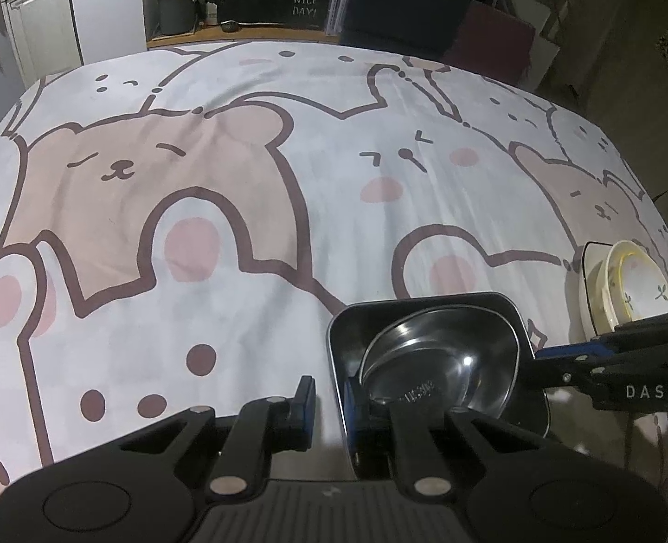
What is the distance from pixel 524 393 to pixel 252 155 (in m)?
0.297

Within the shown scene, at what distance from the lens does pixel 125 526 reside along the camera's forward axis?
38 mm

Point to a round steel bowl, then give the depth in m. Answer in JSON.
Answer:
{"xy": [438, 360], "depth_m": 0.175}

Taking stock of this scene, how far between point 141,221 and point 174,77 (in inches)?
10.23

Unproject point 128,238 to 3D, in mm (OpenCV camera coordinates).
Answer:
(-164, -30, 243)

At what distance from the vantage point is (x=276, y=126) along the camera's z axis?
0.342 metres

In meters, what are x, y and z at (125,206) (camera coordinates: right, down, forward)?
(-0.179, -0.060, 0.258)

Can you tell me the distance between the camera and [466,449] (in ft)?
0.232

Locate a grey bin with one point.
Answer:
[175, 12]

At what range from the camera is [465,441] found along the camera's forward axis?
0.072 m

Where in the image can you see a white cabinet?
(48, 26)

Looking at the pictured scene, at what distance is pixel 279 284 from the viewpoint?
24.6 cm

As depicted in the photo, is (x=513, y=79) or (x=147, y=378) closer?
(x=147, y=378)

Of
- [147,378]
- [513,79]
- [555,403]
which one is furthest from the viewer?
[513,79]

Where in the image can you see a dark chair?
[405, 7]

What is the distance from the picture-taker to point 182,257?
0.243 m

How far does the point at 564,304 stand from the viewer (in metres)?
0.294

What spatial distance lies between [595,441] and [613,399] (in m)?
0.166

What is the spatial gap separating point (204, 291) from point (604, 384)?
25.5 centimetres

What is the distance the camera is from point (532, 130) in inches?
18.85

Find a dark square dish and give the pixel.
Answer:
(424,301)

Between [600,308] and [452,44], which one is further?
[452,44]
